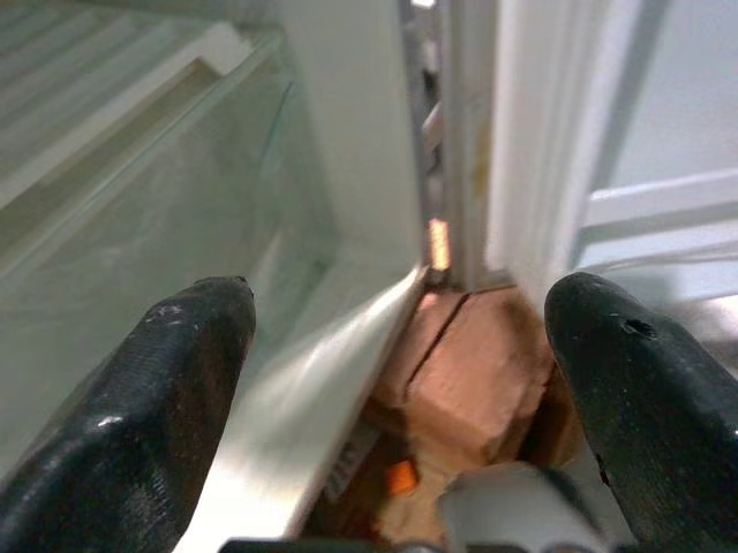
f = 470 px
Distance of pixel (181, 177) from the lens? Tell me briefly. The estimated depth of pixel (181, 177) from the camera is 27.6 centimeters.
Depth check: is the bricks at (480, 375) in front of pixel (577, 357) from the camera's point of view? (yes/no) No
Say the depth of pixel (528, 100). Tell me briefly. Looking through the camera, pixel (528, 100) is about 25.9 centimeters away.
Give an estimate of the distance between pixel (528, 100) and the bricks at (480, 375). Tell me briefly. The vector from pixel (528, 100) to the bricks at (480, 375) has a length of 25.0 centimeters.
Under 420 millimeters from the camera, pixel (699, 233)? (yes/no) Yes
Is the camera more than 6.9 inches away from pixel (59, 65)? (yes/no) Yes
